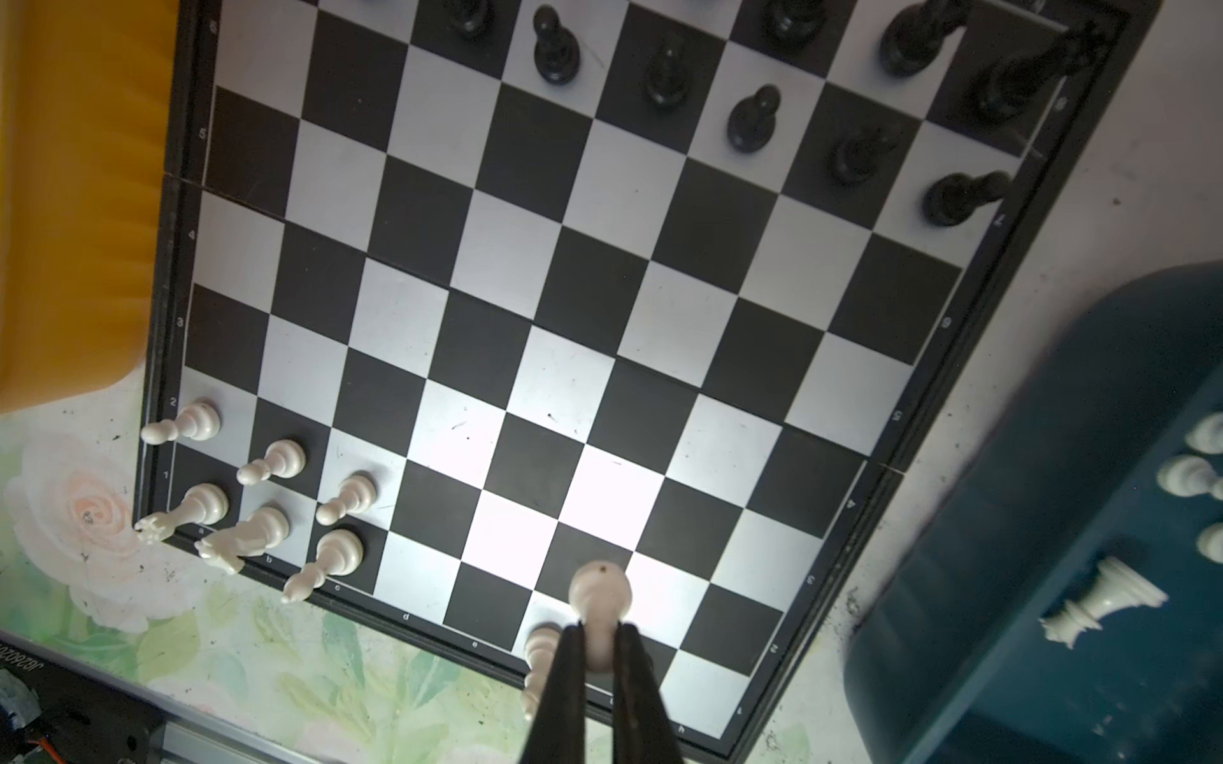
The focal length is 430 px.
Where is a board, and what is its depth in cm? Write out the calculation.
Pixel: (596, 311)
Opposite edges: (153, 313), (949, 384)
Size in the image = sqrt((949 - 153)^2 + (384 - 313)^2) = 799 px
Real size ≈ 32.7 cm
Depth = focal length * real size / size in the image = 430 * 32.7 / 799 = 17.6 cm
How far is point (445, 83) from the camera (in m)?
0.157
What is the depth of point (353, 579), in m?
0.205
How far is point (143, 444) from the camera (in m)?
0.199
